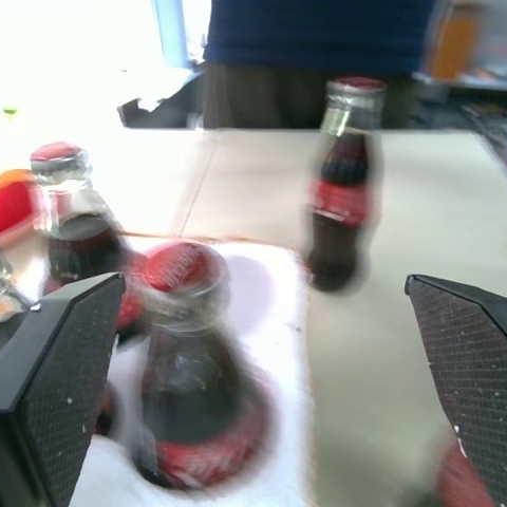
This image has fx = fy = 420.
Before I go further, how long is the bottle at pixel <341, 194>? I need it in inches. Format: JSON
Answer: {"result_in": 6.9}
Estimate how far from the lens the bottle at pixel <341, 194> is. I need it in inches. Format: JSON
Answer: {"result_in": 12.8}
